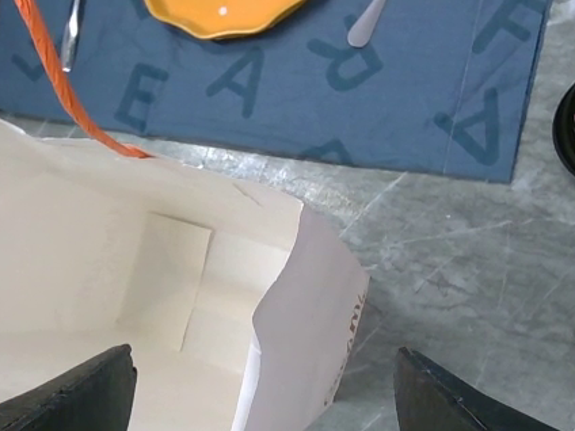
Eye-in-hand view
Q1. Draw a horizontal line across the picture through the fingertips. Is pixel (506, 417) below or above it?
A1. Below

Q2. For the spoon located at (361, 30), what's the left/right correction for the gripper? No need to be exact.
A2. Right 0.07 m

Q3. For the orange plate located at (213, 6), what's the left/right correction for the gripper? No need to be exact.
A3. Left 0.06 m

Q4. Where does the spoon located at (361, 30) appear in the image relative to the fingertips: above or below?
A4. Above

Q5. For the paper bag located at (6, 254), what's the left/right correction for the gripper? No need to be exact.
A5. Left 0.17 m

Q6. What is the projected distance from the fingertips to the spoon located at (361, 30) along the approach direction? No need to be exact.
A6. 0.36 m

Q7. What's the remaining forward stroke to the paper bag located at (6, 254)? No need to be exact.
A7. 0.15 m

